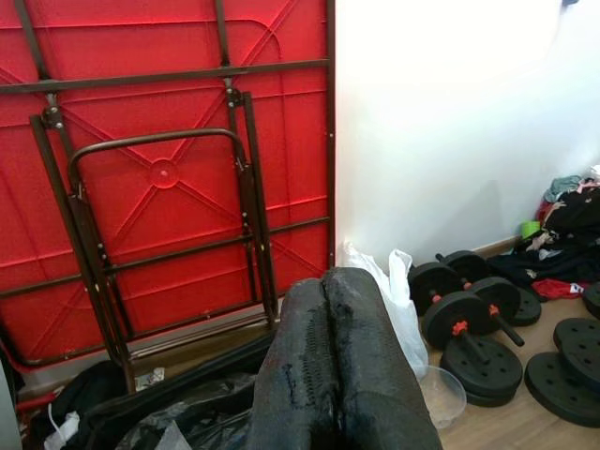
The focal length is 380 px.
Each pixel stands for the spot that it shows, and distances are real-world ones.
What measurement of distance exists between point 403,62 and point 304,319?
1123 millimetres

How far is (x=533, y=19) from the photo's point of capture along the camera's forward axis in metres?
1.191

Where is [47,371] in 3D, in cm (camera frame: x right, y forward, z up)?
(-66.8, 99.0, -39.4)

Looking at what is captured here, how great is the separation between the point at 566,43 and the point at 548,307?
0.892 meters

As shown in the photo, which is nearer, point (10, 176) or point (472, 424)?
point (10, 176)

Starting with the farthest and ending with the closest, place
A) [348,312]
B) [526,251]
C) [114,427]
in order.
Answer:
[526,251] > [114,427] > [348,312]

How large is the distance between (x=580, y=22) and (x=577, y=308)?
956 millimetres

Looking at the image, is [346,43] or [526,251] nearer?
[346,43]

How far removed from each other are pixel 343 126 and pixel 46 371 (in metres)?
1.024

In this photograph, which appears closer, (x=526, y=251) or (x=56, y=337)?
(x=56, y=337)

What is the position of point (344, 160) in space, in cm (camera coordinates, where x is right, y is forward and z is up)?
(11.9, 110.7, 17.5)

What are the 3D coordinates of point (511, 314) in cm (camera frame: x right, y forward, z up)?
(63.9, 116.7, -28.7)

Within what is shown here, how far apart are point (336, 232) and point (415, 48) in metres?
0.572

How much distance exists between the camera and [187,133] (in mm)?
792

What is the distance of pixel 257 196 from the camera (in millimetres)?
905

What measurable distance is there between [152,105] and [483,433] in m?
1.076

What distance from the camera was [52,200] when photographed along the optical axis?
30.78 inches

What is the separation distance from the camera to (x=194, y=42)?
0.776 meters

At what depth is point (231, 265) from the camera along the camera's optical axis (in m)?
1.008

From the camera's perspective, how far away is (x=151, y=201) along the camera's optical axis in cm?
85.9

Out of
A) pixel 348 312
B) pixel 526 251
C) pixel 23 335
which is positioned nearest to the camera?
pixel 348 312

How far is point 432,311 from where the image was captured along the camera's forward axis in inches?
42.54

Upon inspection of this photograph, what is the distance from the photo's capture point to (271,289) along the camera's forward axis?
1.011 meters
